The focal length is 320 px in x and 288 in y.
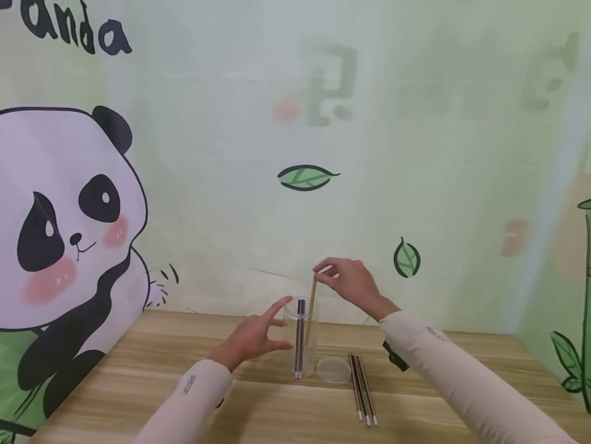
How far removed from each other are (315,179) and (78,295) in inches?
21.80

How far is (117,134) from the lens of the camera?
67.5 cm

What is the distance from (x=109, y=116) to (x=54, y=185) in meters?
0.214

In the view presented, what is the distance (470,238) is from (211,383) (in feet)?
2.200

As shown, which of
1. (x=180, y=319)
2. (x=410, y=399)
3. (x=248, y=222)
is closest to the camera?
(x=410, y=399)

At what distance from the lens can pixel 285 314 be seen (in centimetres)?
67.1

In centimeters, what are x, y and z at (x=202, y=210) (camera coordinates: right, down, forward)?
(-23.2, -3.2, 77.8)

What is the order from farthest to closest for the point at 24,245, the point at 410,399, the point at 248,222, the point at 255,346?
1. the point at 248,222
2. the point at 410,399
3. the point at 255,346
4. the point at 24,245

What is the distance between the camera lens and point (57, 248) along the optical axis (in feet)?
1.625

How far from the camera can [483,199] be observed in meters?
0.762

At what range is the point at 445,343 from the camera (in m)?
0.412

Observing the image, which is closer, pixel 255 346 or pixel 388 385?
pixel 255 346

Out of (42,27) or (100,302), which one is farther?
(100,302)

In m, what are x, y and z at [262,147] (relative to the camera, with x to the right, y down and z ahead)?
(-0.075, -0.188, 0.721)

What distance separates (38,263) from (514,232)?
3.124ft

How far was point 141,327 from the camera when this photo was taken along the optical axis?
80.7cm

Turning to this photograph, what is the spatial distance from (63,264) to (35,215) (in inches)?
4.80

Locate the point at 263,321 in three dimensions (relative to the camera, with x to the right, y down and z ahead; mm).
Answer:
(-64, 216, 621)

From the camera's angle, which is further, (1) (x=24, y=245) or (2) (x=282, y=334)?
(2) (x=282, y=334)

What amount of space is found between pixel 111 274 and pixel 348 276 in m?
0.532

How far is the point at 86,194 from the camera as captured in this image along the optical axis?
58.9cm

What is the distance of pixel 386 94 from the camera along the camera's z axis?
2.271 ft

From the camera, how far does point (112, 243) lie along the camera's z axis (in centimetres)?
69.4
